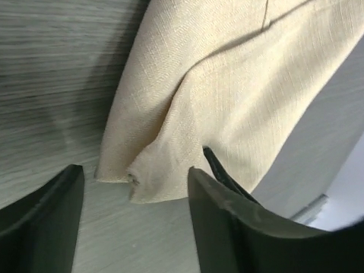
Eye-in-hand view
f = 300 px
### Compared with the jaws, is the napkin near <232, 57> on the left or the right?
right

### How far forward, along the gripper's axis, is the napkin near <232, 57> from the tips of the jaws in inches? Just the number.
3.3

